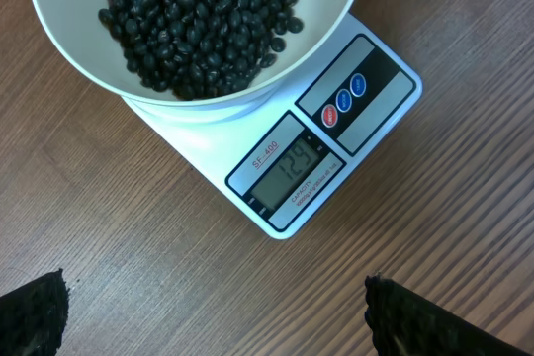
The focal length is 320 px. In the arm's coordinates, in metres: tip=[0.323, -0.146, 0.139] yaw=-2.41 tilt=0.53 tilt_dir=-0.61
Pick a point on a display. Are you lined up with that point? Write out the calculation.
Display: pixel (286, 174)
Where the gripper would land: (249, 235)
Error right in the picture ≈ 0.026 m
Error up in the picture ≈ 0.045 m
Picture right, in the arm's axes = (cos(yaw), sin(yaw)) = (cos(-2.41), sin(-2.41)) = (-0.744, -0.668)
Picture up, in the arm's axes = (-sin(yaw), cos(yaw)) = (0.668, -0.744)
Move = error right × picture right + error up × picture up = 0.026 × (-0.744, -0.668) + 0.045 × (0.668, -0.744) = (0.011, -0.051) m
Goal = tip + move = (0.323, -0.146) + (0.011, -0.051) = (0.334, -0.197) m
Distance to move = √(0.011² + (-0.051)²) = 0.052 m
Lined up (within 0.02 m)? 0.052 ≥ 0.02, so no
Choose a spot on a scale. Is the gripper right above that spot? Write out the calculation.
Scale: pixel (277, 156)
Where the gripper would land: (249, 235)
Error right in the picture ≈ 0.020 m
Error up in the picture ≈ 0.057 m
Picture right, in the arm's axes = (cos(yaw), sin(yaw)) = (cos(-2.41), sin(-2.41)) = (-0.744, -0.668)
Picture up, in the arm's axes = (-sin(yaw), cos(yaw)) = (0.668, -0.744)
Move = error right × picture right + error up × picture up = 0.020 × (-0.744, -0.668) + 0.057 × (0.668, -0.744) = (0.023, -0.056) m
Goal = tip + move = (0.323, -0.146) + (0.023, -0.056) = (0.346, -0.202) m
Distance to move = √(0.023² + (-0.056)²) = 0.061 m
Lined up (within 0.02 m)? 0.061 ≥ 0.02, so no
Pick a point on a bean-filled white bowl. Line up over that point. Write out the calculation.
Bean-filled white bowl: pixel (81, 39)
Where the gripper would land: (249, 235)
Error right in the picture ≈ -0.091 m
Error up in the picture ≈ 0.118 m
Picture right, in the arm's axes = (cos(yaw), sin(yaw)) = (cos(-2.41), sin(-2.41)) = (-0.744, -0.668)
Picture up, in the arm's axes = (-sin(yaw), cos(yaw)) = (0.668, -0.744)
Move = error right × picture right + error up × picture up = -0.091 × (-0.744, -0.668) + 0.118 × (0.668, -0.744) = (0.147, -0.027) m
Goal = tip + move = (0.323, -0.146) + (0.147, -0.027) = (0.470, -0.173) m
Distance to move = √(0.147² + (-0.027)²) = 0.149 m
Lined up before moving (within 0.02 m)? 0.149 ≥ 0.02, so no
